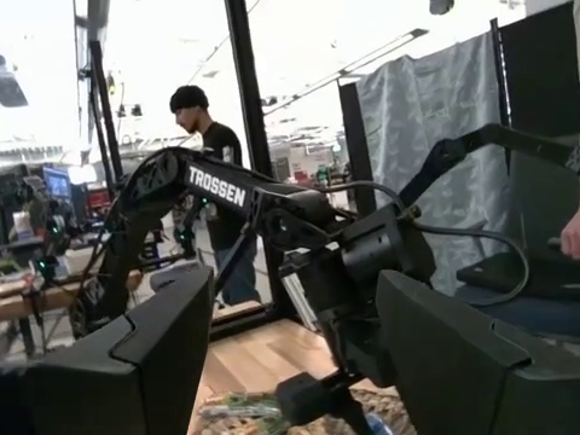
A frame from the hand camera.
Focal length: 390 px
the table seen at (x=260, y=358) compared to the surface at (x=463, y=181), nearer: The table seen at (x=260, y=358)
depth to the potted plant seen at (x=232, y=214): Potted plant not found
